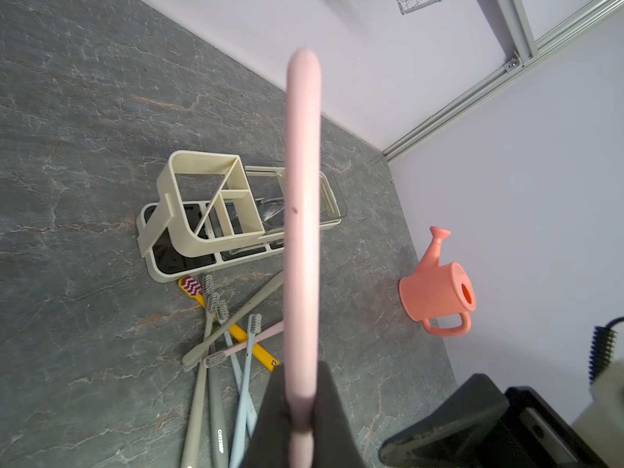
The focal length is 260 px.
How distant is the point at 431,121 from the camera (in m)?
0.806

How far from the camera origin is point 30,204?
21.5 cm

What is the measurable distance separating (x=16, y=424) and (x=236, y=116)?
42.6 cm

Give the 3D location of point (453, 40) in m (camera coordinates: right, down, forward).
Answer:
(0.314, -0.406, 0.610)

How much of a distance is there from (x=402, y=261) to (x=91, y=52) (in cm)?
67.7

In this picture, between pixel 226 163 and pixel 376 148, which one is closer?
pixel 226 163

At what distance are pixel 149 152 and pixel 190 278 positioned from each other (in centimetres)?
16.1

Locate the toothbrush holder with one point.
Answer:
(197, 202)

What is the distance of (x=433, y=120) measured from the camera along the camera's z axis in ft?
2.631

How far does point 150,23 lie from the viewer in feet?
1.262

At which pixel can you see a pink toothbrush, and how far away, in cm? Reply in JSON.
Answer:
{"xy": [304, 183], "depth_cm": 6.4}

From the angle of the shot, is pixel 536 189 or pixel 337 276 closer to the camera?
pixel 337 276

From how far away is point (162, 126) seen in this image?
0.336m

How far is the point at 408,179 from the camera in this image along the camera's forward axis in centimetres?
85.2

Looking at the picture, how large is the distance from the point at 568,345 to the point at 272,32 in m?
0.844

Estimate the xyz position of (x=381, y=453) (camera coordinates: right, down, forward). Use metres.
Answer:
(0.038, 0.114, 0.150)

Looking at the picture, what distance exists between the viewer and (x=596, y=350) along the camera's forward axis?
11.2cm

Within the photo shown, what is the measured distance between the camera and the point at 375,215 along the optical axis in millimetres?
665

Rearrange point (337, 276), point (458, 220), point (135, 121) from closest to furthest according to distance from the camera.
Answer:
point (135, 121)
point (337, 276)
point (458, 220)
